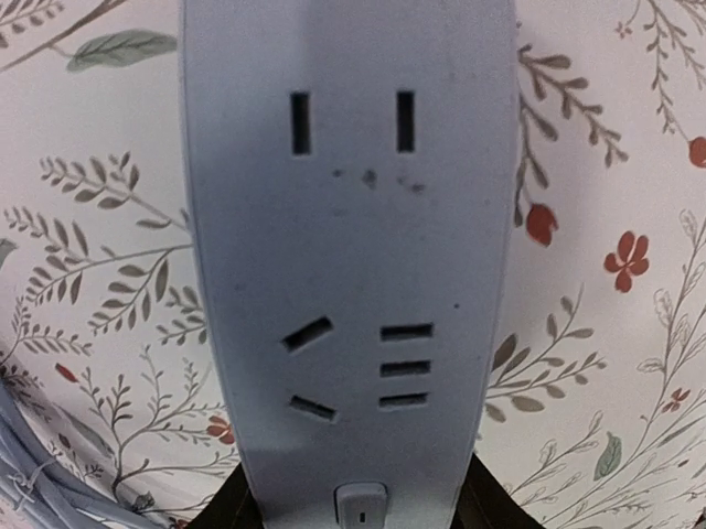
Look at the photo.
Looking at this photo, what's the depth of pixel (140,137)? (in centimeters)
Looks like 7.4 cm.
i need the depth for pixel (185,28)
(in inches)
1.4 in, roughly.
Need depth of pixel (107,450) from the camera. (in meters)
I'd say 0.119 m.
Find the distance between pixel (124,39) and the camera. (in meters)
Looks like 0.065 m.
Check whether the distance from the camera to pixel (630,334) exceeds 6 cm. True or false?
True.
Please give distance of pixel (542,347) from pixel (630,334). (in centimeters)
Just about 3.2 cm.
